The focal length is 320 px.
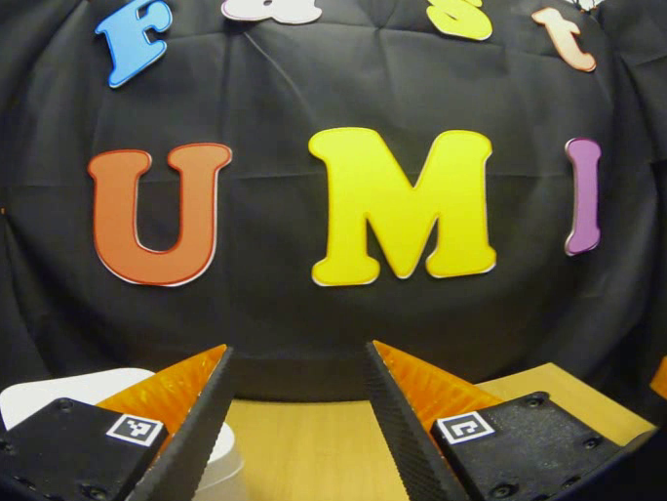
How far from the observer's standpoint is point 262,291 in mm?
516

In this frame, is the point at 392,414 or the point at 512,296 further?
the point at 512,296

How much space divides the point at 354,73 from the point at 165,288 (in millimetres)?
572

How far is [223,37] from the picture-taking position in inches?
18.83

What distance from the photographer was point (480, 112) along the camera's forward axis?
20.04 inches

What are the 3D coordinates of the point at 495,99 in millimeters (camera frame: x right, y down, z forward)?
(344, -337, 507)

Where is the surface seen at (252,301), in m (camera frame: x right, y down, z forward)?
(-0.137, 0.101, 0.516)

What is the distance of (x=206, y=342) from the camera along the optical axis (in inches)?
20.24

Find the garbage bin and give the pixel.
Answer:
(215, 484)

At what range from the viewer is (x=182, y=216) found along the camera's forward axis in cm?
49.6

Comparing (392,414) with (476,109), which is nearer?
(392,414)

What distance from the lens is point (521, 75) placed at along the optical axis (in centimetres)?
50.5

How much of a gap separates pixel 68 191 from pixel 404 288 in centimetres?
69.1

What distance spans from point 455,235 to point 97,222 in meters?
0.669

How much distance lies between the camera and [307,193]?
510 mm

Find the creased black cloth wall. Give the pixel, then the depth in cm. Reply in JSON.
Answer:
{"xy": [289, 84], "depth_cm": 49.6}

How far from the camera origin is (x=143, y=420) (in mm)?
66

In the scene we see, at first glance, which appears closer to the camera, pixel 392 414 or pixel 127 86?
pixel 392 414

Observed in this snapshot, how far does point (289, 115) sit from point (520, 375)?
2.715 ft
